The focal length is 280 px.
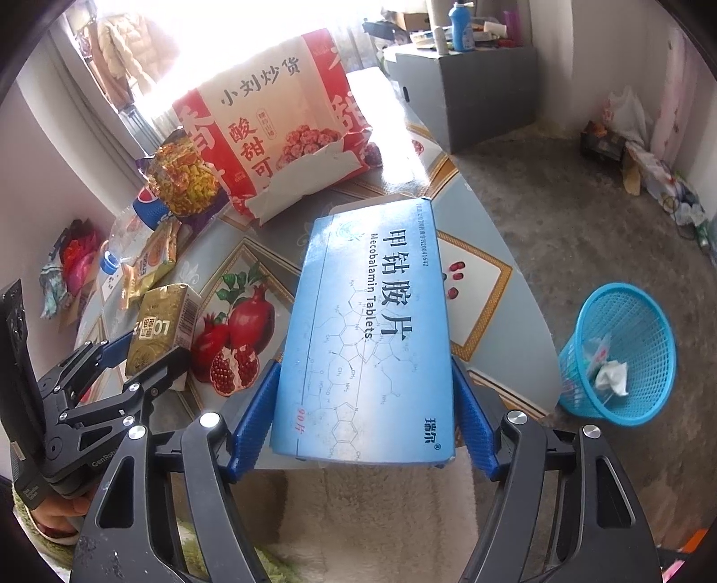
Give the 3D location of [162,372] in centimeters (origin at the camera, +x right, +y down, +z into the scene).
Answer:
(-12.3, 4.6, 12.9)

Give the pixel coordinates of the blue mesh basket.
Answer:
[623,354]

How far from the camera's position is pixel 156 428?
15.5cm

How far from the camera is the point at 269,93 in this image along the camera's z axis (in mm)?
199

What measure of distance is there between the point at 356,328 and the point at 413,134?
0.226 meters

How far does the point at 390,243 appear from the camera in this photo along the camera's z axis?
13.1cm

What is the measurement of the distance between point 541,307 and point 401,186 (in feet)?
1.795

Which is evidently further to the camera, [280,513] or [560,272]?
[560,272]

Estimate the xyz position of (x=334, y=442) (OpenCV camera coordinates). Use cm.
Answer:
(-1.1, 5.2, 8.8)

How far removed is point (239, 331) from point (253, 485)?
17.4cm

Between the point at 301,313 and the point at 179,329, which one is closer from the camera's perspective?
the point at 301,313

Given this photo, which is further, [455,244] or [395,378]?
[455,244]

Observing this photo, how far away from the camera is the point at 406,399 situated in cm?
9.1

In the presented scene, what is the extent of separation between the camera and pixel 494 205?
74.6 cm

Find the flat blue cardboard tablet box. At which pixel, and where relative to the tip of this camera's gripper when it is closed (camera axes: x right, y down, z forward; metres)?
(372, 341), offset (0.001, -0.019, -0.023)

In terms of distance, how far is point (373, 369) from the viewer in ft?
0.329

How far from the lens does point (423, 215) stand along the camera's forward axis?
0.136 meters

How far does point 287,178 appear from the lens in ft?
0.607
